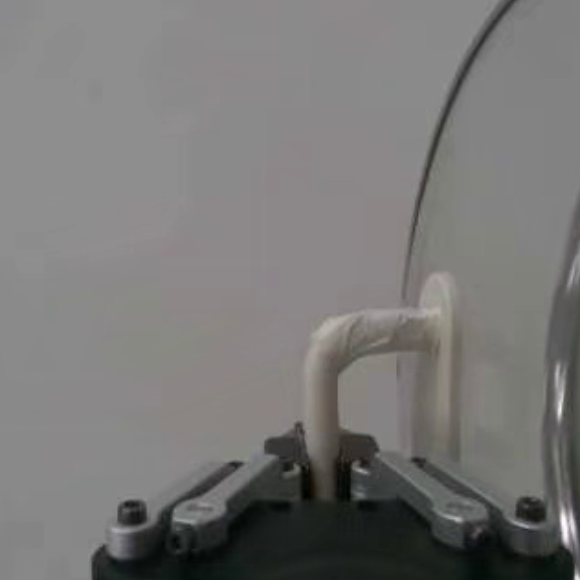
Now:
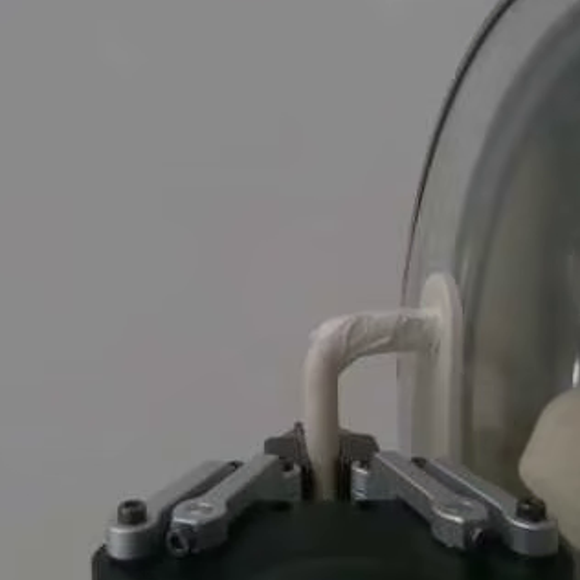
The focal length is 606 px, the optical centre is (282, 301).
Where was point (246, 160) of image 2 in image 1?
[364, 107]
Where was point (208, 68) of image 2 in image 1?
[339, 17]
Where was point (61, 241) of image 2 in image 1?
[182, 158]
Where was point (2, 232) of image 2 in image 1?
[130, 142]
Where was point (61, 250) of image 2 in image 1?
[181, 166]
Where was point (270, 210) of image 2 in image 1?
[381, 156]
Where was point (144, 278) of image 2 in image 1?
[254, 203]
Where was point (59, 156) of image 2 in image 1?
[191, 80]
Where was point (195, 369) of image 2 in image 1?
[290, 295]
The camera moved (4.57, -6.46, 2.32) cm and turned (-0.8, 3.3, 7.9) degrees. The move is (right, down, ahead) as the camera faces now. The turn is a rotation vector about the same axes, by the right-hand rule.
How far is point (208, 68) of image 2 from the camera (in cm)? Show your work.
Same point in image 1: (339, 17)
Lens distortion: small
Without the rotation = (339, 17) rotated by (0.8, -3.3, -7.9) degrees = (264, 4)
Shift in y = 4 - 68 = -64 px
Pixels from centre = 4 - 301 = -297 px
Depth = (focal length * move down - pixels from centre * move ahead) / shift = (606 * (-6.46) - (-297) * 2.32) / (-64) = (-3914.76 - (-689.04)) / (-64) = -3225.72 / (-64) = 50.4 cm
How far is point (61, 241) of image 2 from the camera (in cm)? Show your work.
Same point in image 1: (182, 158)
Lens distortion: small
Without the rotation = (182, 158) rotated by (0.8, -3.3, -7.9) degrees = (126, 165)
Shift in y = 165 - 241 = -76 px
Pixels from centre = 165 - 301 = -136 px
Depth = (focal length * move down - pixels from centre * move ahead) / shift = (606 * (-6.46) - (-136) * 2.32) / (-76) = (-3914.76 - (-315.52)) / (-76) = -3599.24 / (-76) = 47.4 cm
